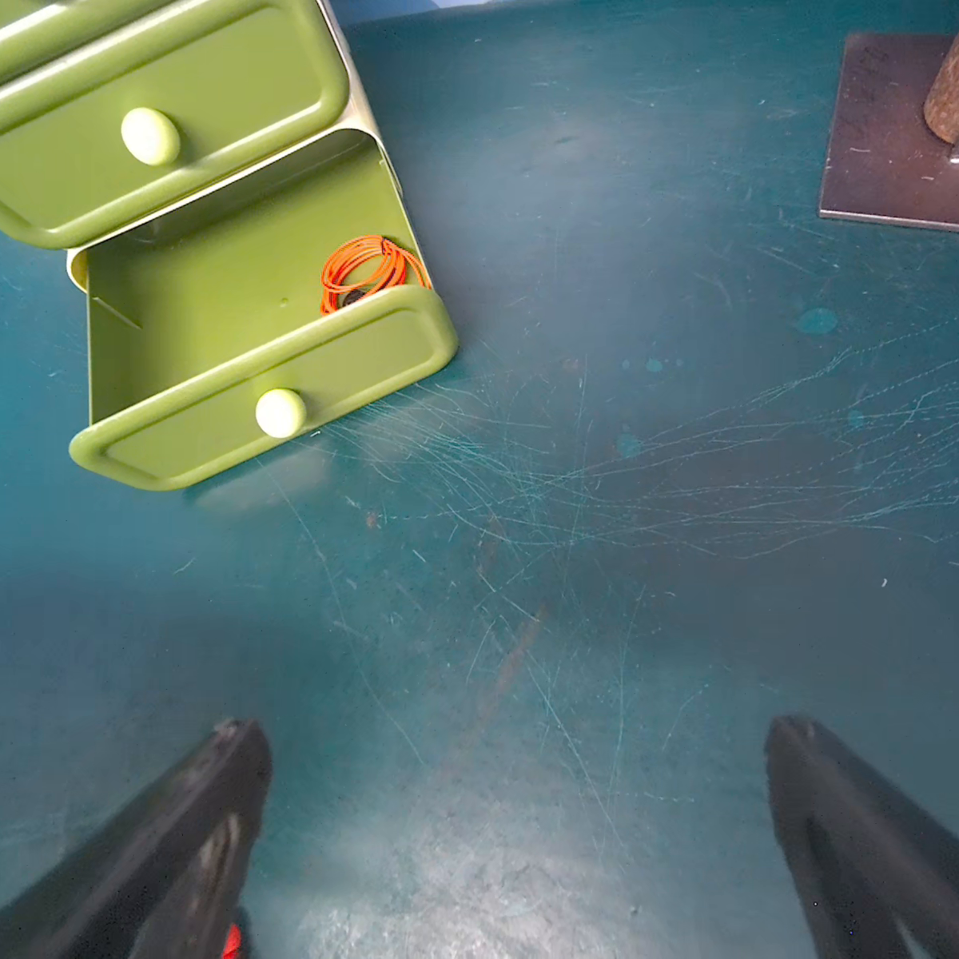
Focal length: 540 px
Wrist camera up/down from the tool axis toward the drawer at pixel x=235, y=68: up
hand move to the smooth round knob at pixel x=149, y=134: left: 17.5 cm, then up: 10.2 cm, then forward: 23.5 cm
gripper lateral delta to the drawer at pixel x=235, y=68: left: 13.2 cm
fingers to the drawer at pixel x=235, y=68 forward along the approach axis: 24.6 cm
